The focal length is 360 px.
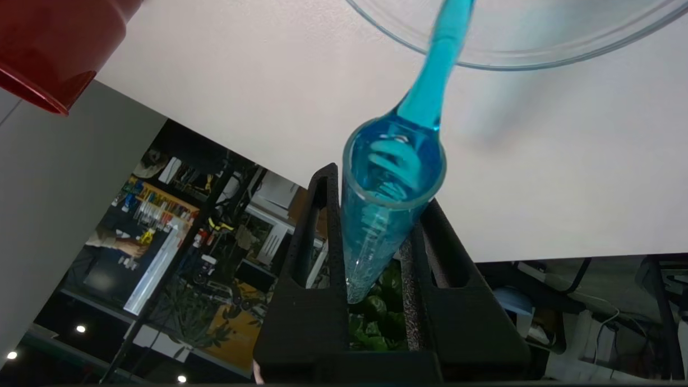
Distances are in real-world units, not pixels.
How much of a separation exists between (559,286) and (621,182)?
7.054 ft

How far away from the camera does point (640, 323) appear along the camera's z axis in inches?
96.44

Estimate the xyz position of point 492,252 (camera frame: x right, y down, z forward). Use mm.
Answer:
(155, 61, 382)

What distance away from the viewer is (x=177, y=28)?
251 millimetres

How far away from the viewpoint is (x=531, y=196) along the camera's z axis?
241 millimetres

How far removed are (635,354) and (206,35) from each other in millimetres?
3333

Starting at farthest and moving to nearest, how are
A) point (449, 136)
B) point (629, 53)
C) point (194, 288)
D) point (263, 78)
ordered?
point (194, 288) > point (263, 78) > point (449, 136) > point (629, 53)

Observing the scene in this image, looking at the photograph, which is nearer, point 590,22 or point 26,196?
point 590,22

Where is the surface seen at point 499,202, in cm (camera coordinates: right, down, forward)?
(11.6, 0.6, 27.1)

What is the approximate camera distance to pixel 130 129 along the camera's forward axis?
74.7 cm

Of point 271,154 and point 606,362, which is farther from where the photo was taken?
point 606,362

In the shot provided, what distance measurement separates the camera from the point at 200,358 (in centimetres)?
309.1

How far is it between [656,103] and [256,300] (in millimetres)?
2759

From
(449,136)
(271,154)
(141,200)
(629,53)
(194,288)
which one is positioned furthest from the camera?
(194,288)

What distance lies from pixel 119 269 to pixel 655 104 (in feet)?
12.243

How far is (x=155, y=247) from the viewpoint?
232.7 centimetres

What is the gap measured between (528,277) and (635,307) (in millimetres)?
992

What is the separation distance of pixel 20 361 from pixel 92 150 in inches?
151.09

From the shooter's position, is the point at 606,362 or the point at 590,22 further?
the point at 606,362

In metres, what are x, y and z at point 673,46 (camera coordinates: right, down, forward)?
(0.106, -0.047, 0.117)

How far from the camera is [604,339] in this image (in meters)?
2.636

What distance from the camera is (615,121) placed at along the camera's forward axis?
15.5cm

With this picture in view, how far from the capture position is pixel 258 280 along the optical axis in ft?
8.723
